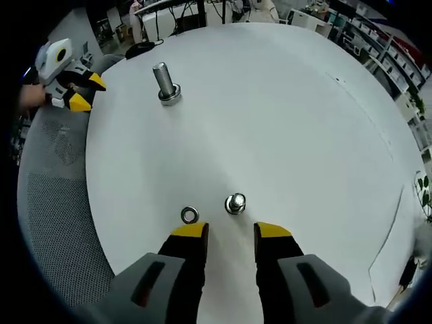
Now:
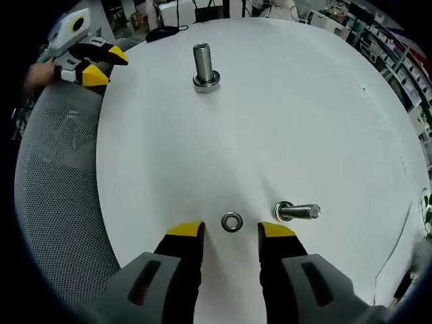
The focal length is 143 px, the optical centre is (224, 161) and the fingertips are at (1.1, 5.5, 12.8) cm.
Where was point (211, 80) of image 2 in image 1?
[173, 93]
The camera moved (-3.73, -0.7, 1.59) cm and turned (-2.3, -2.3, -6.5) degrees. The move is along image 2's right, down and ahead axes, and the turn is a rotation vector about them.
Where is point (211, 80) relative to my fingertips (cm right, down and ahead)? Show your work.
Match in image 1: (173, 93)
Lens distortion: too large to triangulate
Depth ≈ 16.3 cm
Right of the camera ≈ -1.7 cm
Down from the camera ≈ -10.4 cm
From the fingertips = (right, down, depth) - fingertips = (-1.7, -10.4, 16.3) - (1.1, 5.5, 12.8) = (-2.8, -15.9, 3.5) cm
Between the fingers? no
